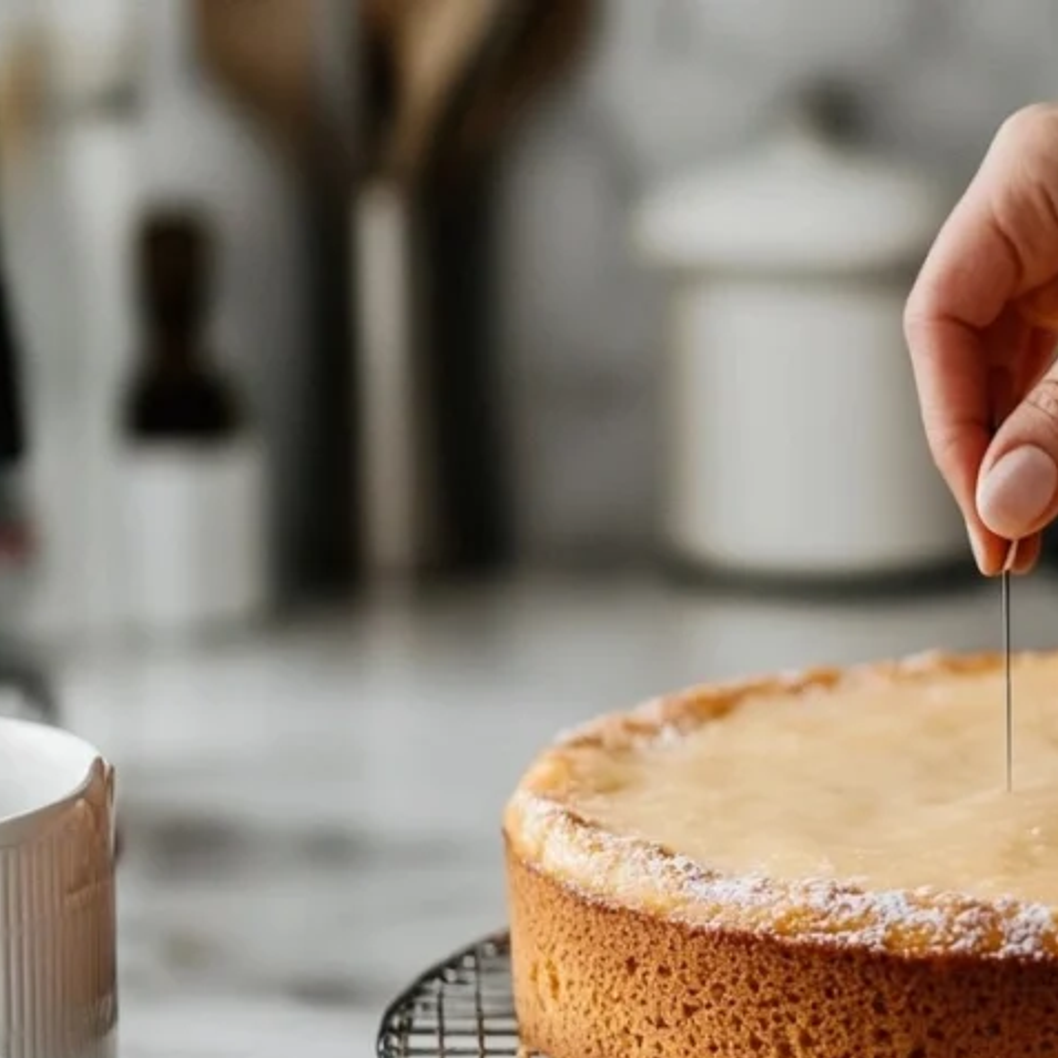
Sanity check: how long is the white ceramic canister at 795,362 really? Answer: About 0.6 feet
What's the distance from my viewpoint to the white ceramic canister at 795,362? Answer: About 5.3 feet
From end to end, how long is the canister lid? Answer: About 0.4 feet
